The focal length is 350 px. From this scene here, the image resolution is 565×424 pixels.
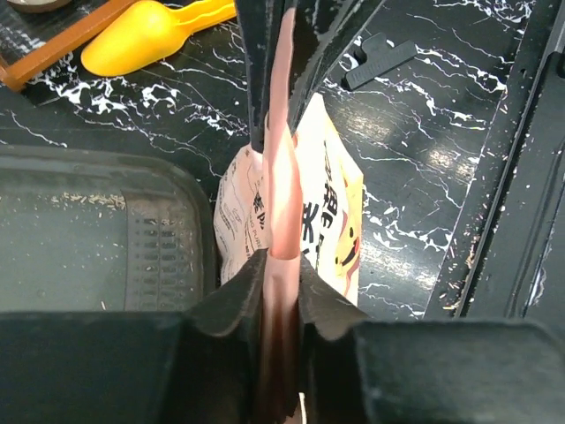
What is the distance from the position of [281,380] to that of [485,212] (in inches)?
15.48

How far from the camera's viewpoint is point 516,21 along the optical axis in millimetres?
441

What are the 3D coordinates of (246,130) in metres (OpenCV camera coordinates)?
(-0.043, -0.098, 0.397)

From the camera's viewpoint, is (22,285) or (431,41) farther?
(431,41)

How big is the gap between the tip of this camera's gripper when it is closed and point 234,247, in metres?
0.121

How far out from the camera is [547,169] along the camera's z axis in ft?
1.343

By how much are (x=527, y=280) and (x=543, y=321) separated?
4.7 centimetres

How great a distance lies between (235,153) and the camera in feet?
1.286

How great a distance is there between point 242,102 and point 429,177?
23.6cm

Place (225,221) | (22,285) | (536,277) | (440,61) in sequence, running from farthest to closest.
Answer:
(440,61) > (536,277) > (22,285) > (225,221)

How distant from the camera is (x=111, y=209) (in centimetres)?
36.2

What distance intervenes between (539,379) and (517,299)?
433 mm

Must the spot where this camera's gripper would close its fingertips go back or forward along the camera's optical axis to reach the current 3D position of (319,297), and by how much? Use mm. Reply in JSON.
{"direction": "back", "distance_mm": 55}

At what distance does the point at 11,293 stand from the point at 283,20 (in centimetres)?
39.4

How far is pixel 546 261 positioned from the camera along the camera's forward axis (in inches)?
15.33

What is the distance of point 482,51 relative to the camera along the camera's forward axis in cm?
43.2

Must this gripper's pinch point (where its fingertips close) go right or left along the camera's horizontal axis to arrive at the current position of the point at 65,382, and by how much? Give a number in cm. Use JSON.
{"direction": "left", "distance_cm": 1.7}

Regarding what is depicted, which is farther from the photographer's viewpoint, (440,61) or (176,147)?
(440,61)

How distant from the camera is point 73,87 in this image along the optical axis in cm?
39.3

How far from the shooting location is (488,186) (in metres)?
0.409

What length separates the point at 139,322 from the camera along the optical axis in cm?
3.4

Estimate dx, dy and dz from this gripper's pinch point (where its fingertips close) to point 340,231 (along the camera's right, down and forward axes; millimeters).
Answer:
(42, -7, 97)

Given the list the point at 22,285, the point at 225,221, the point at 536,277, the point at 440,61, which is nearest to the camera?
the point at 225,221

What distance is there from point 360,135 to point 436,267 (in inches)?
6.83

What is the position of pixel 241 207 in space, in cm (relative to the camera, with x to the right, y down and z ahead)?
(-3.2, -0.6, 25.9)

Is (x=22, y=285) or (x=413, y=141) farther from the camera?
(x=413, y=141)

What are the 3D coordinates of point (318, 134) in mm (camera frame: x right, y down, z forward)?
(20, -47, 201)
